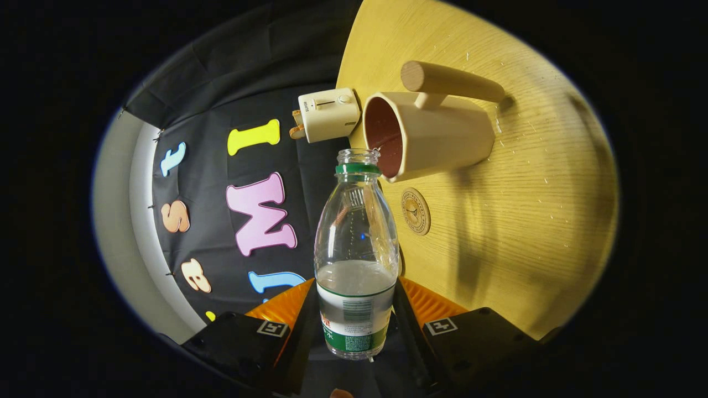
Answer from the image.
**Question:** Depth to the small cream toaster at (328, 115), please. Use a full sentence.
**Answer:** The small cream toaster at (328, 115) is at a depth of 414 mm.

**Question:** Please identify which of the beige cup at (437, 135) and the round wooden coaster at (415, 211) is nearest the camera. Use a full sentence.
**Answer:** Looking at the beige cup at (437, 135) and the round wooden coaster at (415, 211), what sits nearer the lens is the beige cup.

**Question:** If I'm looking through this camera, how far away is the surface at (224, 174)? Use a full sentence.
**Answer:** The image puts the surface at (224, 174) at a depth of 689 mm.

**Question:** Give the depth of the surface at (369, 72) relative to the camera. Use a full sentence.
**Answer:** The estimated depth of the surface at (369, 72) from the camera is 324 mm.

